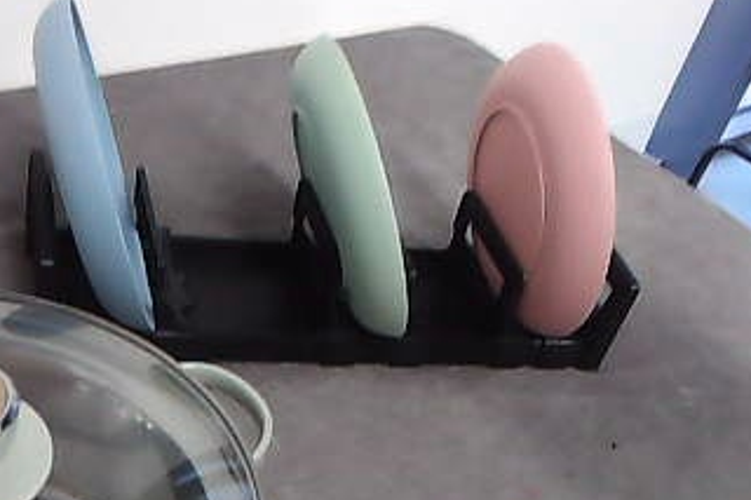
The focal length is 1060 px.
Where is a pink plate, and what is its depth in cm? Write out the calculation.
Pixel: (543, 163)
Edges: (542, 45), (542, 334)
Apparent size = 334 - 45 = 289 px
Actual size ≈ 19.3 cm
Depth = focal length * actual size / apparent size = 1060 * 19.3 / 289 = 70.8 cm
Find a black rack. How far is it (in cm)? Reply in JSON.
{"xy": [235, 299], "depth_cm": 74.5}
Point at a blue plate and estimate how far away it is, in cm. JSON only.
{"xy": [73, 109], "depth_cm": 55.9}
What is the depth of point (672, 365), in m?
0.832
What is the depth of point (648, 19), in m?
1.592
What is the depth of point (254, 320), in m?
0.735
